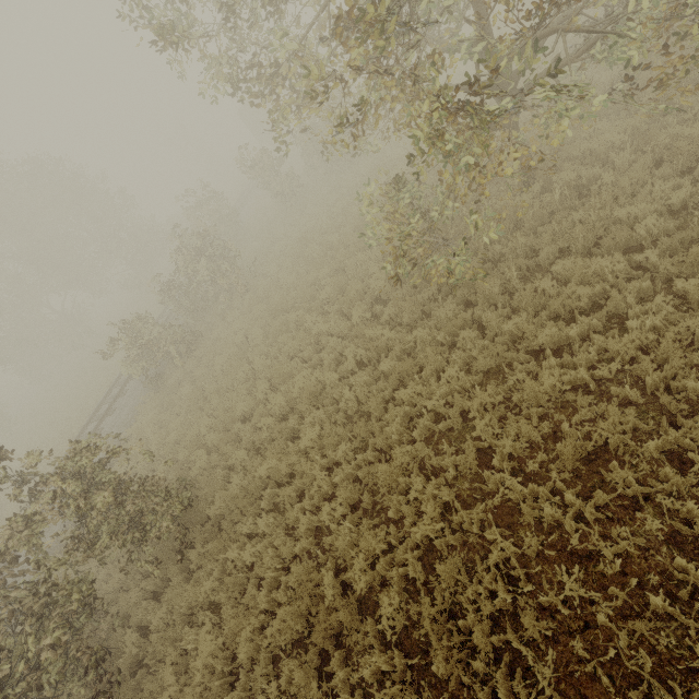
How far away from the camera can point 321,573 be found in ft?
20.1

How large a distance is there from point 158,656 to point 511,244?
11465 mm

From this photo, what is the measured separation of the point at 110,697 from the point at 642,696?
7.80 m

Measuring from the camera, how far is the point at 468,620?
457 centimetres

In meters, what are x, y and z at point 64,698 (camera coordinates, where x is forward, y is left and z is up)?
(7.61, 6.19, -7.59)

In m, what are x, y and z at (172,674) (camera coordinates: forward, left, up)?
(6.97, 3.54, -6.48)

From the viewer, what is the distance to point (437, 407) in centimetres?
725

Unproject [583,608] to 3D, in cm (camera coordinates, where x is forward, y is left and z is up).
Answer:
(430, -288, -319)

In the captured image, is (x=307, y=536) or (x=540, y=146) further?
(x=540, y=146)

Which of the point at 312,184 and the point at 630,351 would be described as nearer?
the point at 630,351

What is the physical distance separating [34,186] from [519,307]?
33994 mm

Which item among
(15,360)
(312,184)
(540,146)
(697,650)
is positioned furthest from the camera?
(15,360)

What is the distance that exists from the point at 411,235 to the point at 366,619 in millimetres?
7085

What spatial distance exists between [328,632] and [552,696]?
120 inches

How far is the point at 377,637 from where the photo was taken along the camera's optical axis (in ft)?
17.3

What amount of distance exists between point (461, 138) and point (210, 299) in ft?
51.2

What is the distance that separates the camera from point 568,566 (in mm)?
4613

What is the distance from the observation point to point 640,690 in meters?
3.53

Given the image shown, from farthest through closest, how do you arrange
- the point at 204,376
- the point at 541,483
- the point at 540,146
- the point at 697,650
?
the point at 204,376 > the point at 540,146 > the point at 541,483 > the point at 697,650

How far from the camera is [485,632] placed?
14.7ft

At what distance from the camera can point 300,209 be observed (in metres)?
20.5

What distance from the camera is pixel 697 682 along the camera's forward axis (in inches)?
139
